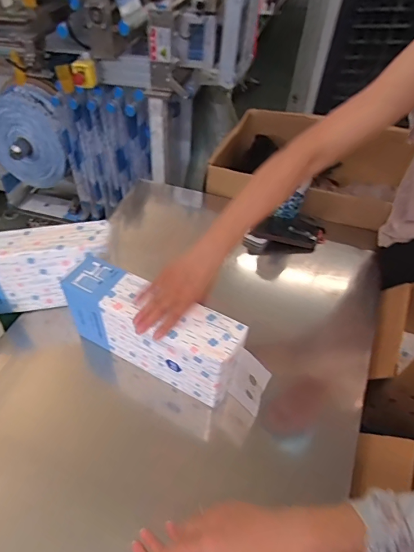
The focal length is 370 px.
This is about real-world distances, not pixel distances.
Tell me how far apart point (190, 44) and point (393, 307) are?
975 mm

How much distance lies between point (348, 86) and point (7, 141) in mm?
1434

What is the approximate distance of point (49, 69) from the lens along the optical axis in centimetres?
134.0

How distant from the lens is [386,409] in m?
0.821

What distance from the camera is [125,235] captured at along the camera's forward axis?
5.589 ft

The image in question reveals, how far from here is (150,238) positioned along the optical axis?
170.6 cm

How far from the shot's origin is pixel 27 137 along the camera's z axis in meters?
1.643

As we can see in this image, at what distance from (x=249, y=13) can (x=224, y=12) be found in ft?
0.259

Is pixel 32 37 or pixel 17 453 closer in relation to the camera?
pixel 17 453

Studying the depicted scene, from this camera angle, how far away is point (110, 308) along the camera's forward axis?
2.027 feet

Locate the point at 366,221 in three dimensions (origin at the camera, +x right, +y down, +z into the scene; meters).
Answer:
(0.399, -0.127, 1.072)

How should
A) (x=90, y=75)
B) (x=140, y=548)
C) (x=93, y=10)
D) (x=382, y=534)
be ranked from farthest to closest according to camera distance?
(x=90, y=75) > (x=93, y=10) > (x=140, y=548) > (x=382, y=534)

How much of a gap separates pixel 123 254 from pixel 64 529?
1.329 metres

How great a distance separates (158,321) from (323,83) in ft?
4.480

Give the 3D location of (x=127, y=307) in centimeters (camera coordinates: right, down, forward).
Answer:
(-13.7, 5.7, 61.3)

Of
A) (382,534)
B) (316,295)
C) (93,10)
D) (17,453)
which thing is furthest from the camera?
(93,10)

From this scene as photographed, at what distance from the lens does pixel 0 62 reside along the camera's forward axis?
1.361m

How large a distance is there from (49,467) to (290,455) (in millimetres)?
843

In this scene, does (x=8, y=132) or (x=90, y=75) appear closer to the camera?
(x=90, y=75)

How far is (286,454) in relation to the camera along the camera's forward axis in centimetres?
120.7

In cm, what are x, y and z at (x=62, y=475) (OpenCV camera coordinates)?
(-27.2, 37.6, 62.7)

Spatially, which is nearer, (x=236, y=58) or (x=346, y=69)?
(x=236, y=58)

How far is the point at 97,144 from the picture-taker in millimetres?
1592
